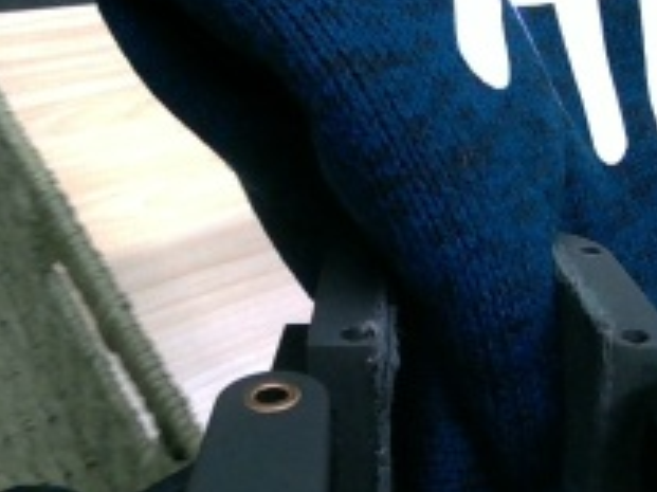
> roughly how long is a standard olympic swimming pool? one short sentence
an olympic swimming pool is 50 metres long.
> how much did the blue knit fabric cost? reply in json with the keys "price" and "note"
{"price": null, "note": "can't tell the price from a photo"}
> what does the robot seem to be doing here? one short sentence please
it seems to be picking up or handling a piece of fabric.
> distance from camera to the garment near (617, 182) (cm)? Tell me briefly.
Close to 11.5 centimetres.
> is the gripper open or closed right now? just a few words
partly open, around some fabric
